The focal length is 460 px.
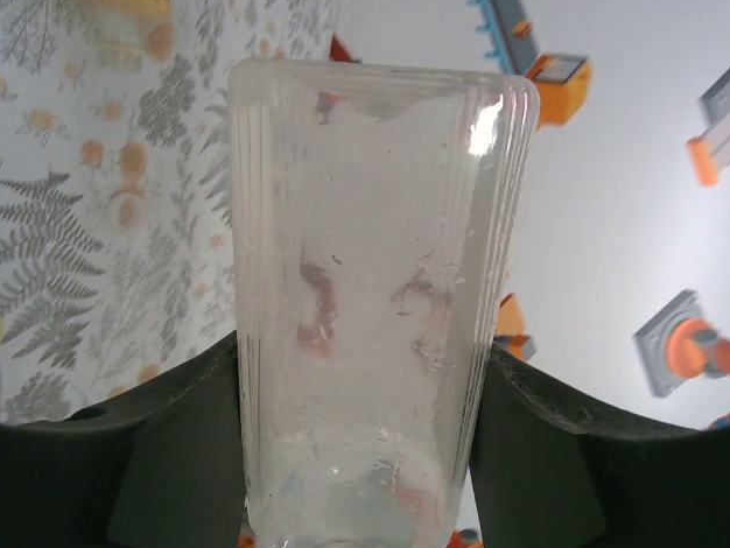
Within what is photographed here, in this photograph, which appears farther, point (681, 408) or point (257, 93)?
point (681, 408)

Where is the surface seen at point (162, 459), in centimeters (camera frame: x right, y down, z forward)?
(-3.2, 3.0, 7.3)

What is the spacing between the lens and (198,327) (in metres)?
0.519

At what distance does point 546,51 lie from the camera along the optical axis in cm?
61.0

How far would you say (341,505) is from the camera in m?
0.108

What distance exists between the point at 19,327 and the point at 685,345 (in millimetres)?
714

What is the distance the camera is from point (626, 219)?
595mm

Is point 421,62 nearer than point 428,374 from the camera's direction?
No

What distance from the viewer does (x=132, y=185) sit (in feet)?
1.273

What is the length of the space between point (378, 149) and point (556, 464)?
0.193ft

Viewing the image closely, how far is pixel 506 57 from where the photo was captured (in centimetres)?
62.7

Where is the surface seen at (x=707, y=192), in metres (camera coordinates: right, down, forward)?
(0.428, -0.101, 0.568)

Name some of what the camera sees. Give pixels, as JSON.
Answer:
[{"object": "clear bottle", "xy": [374, 286]}]

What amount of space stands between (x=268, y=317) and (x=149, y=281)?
1.261 ft

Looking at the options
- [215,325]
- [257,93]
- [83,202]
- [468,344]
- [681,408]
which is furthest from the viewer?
[681,408]

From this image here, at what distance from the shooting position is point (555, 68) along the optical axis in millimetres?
608

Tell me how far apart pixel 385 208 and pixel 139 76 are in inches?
14.61

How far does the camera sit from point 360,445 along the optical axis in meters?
0.104
